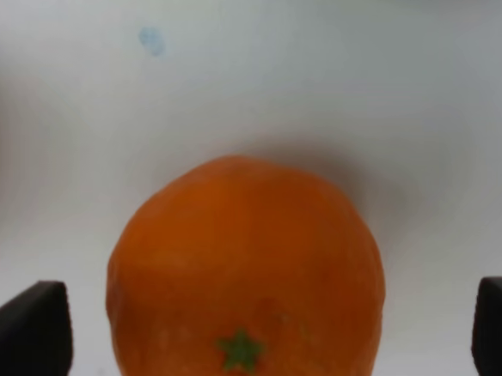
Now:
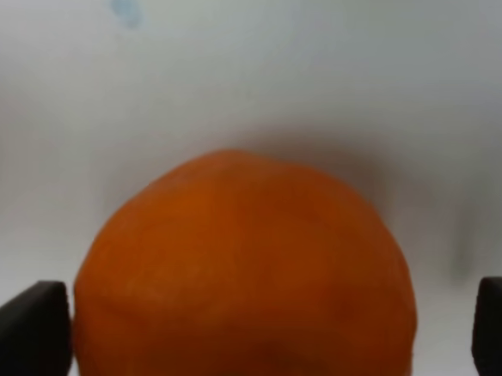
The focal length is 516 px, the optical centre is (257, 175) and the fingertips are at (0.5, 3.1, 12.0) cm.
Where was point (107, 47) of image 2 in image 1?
[134, 71]
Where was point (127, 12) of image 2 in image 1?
[152, 43]
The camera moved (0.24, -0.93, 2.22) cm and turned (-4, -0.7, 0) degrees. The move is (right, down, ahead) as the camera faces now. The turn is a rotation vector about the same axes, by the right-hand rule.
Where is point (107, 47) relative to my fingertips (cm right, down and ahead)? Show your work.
Same point in image 1: (134, 71)
Lens distortion: small
Corrected for the turn = (134, 71) rotated by (4, 0.7, 0) degrees = (139, 33)
Disparity in x = 139 − 107 = 32 px
Pixels from centre = 139 − 257 = -118 px
Depth = (focal length × move right − pixels from centre × move ahead) ÷ disparity = (516 × 0.24 − (-118) × 2.22) ÷ 32 = (123.84 − (-261.96)) ÷ 32 = 385.8 ÷ 32 = 12.1 cm
Right of the camera = (x − centre x) × depth ÷ focal length = (107 − 257) × 12.1 ÷ 516 = -3.5 cm
Down from the camera = (y − centre y) × depth ÷ focal length = (47 − 175) × 12.1 ÷ 516 = -3.0 cm
Offset = (right, down, depth) − fingertips = (-3.5, -3.0, 12.1) − (0.5, 3.1, 12.0) = (-4.0, -6.1, 0.1) cm
Would closing now pinch that exact spot? no
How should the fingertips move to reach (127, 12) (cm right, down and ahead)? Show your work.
Same point in image 1: (152, 43)
Lens distortion: small
Corrected for the turn = (152, 43) rotated by (4, 0.7, 0) degrees = (156, 4)
Disparity in x = 156 − 127 = 29 px
Pixels from centre = 156 − 257 = -101 px
Depth = (focal length × move right − pixels from centre × move ahead) ÷ disparity = (516 × 0.24 − (-101) × 2.22) ÷ 29 = (123.84 − (-224.22)) ÷ 29 = 348.06 ÷ 29 = 12.0 cm
Right of the camera = (x − centre x) × depth ÷ focal length = (127 − 257) × 12.0 ÷ 516 = -3.0 cm
Down from the camera = (y − centre y) × depth ÷ focal length = (12 − 175) × 12.0 ÷ 516 = -3.8 cm
Offset = (right, down, depth) − fingertips = (-3.0, -3.8, 12.0) − (0.5, 3.1, 12.0) = (-3.5, -6.9, 0.0) cm
Would closing now pinch that exact spot? no
